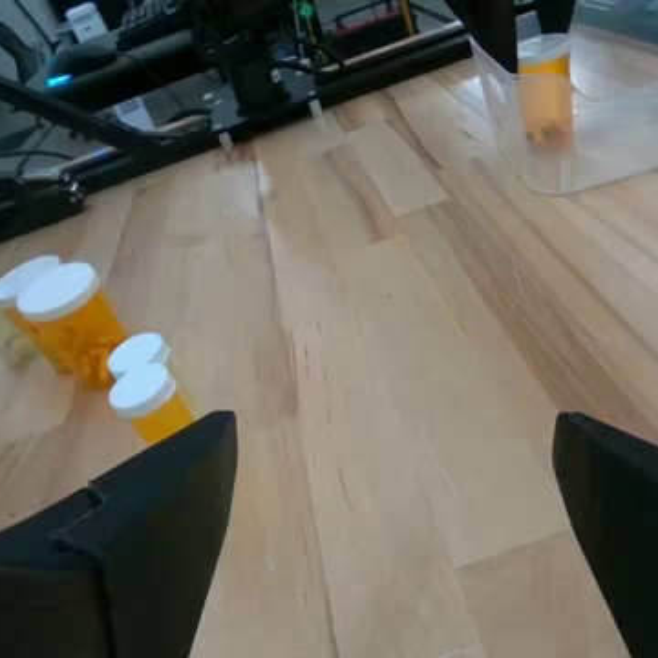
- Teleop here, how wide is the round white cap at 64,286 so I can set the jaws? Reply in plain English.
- To fit around the round white cap at 64,286, the fingers should spread 0.04 meters.
